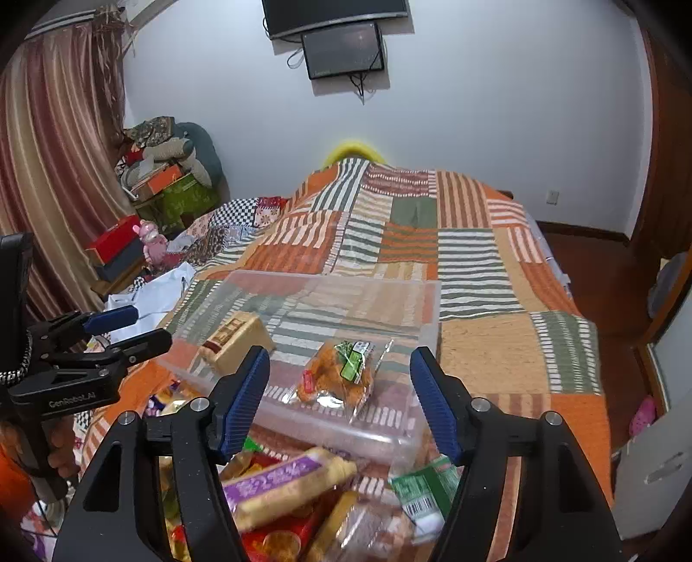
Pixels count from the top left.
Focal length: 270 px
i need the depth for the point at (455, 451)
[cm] 6.0
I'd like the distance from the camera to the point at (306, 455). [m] 0.177
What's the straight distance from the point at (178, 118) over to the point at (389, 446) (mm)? 2096
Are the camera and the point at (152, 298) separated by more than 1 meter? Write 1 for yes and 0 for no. 0
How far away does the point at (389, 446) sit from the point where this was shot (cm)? 14.6
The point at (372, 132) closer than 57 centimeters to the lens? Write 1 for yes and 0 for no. 0
